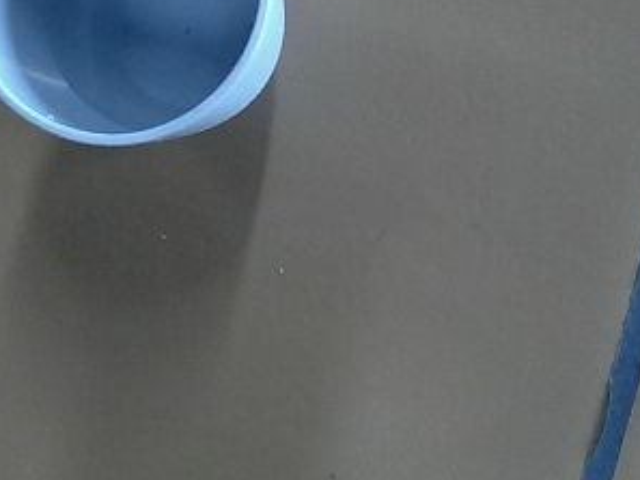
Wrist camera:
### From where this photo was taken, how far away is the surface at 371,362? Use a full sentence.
In this image, the depth of the surface at 371,362 is roughly 34.7 cm.

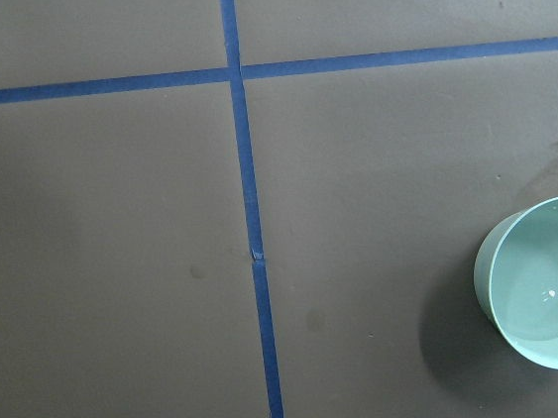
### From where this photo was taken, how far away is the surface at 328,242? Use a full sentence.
In this image, the depth of the surface at 328,242 is roughly 33.5 cm.

